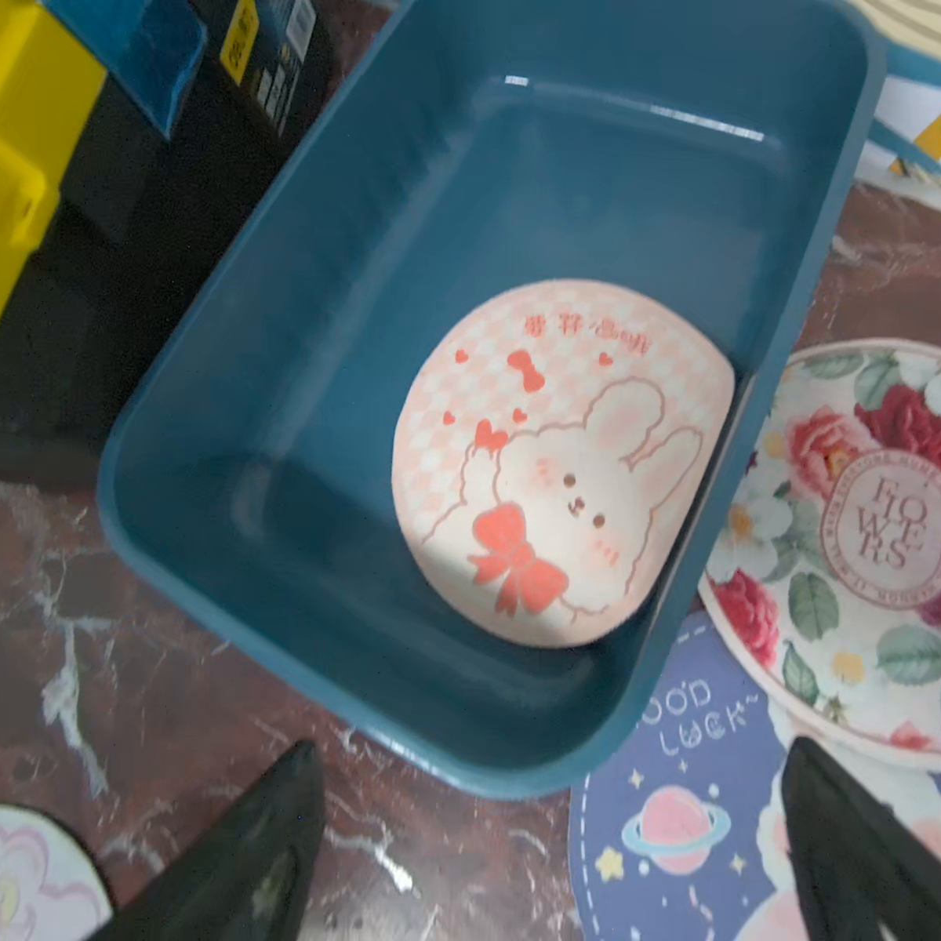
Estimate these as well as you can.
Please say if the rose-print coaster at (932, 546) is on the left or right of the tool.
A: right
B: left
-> A
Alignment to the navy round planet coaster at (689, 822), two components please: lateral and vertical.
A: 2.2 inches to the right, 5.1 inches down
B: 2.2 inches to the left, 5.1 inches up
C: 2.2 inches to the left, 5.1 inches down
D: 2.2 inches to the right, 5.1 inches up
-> A
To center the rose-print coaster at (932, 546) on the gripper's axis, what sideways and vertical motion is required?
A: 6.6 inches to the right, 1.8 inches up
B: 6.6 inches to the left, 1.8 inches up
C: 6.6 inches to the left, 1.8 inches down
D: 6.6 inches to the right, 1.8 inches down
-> D
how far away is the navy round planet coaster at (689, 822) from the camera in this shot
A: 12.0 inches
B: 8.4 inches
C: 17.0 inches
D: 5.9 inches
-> B
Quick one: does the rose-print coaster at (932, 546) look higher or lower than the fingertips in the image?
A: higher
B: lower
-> A
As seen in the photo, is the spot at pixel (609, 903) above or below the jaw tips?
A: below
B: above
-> A
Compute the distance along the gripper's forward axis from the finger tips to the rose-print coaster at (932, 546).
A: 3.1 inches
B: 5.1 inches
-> B
